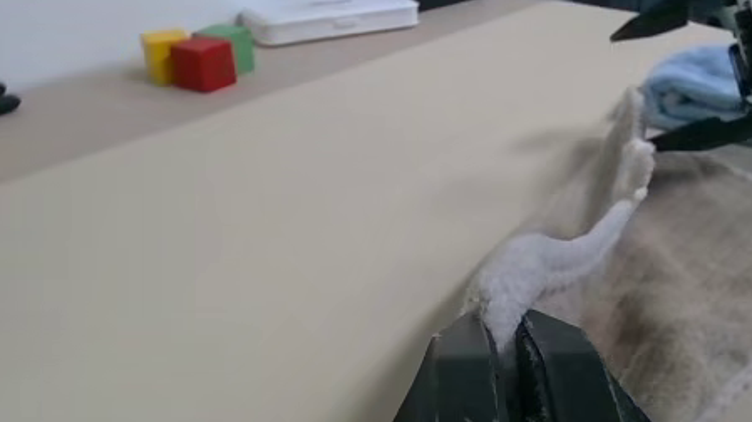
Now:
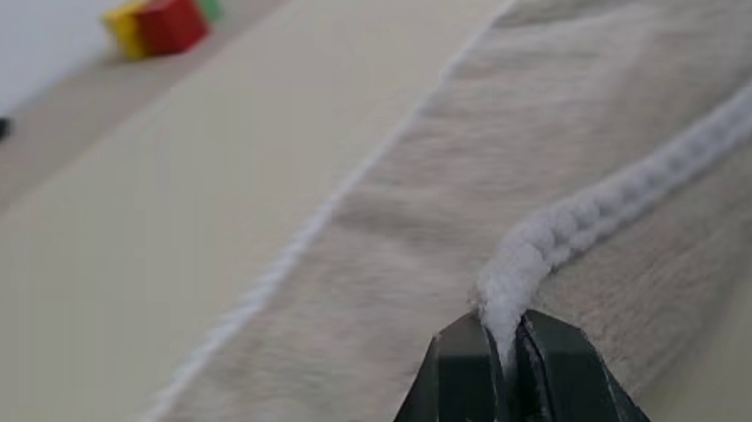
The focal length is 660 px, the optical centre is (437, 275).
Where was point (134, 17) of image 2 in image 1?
[171, 46]
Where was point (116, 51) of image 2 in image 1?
[144, 69]
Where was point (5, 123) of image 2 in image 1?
[17, 102]
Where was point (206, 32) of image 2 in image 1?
[236, 82]
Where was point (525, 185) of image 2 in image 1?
hidden
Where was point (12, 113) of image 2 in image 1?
[22, 93]
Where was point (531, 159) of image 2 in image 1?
hidden
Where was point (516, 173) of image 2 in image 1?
hidden
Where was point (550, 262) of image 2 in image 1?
moved
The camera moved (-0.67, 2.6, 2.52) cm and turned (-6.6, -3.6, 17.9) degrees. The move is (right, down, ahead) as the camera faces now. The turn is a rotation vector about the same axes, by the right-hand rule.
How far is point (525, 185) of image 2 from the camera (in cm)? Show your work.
Same point in image 1: hidden, so can't triangulate
Depth by eye ≈ 25.0 cm
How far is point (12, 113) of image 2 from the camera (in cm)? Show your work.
Same point in image 1: (22, 93)
Lens distortion: small
With the camera's turn undone = (22, 93) rotated by (6.6, 3.6, -17.9) degrees = (21, 149)
Disparity in y = 149 - 113 = 36 px
Pixels from centre = 149 - 275 = -126 px
Depth = (focal length · move down - pixels from centre · move ahead) / disparity = (660 · 2.6 - (-126) · 2.52) / 36 = (1716 - (-317.52)) / 36 = 2033.52 / 36 = 56.5 cm
